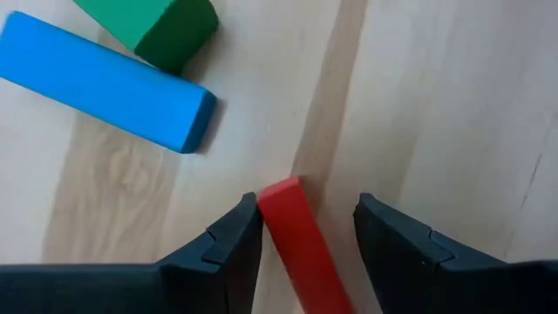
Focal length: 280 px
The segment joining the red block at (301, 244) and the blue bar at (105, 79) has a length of 8.7 centimetres.
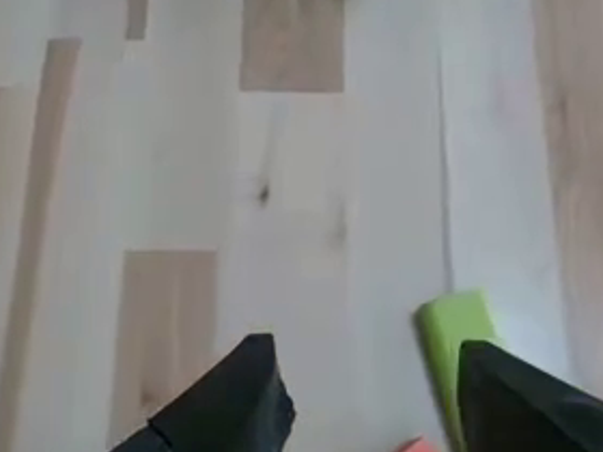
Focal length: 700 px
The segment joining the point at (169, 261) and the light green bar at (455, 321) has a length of 11.5 centimetres.
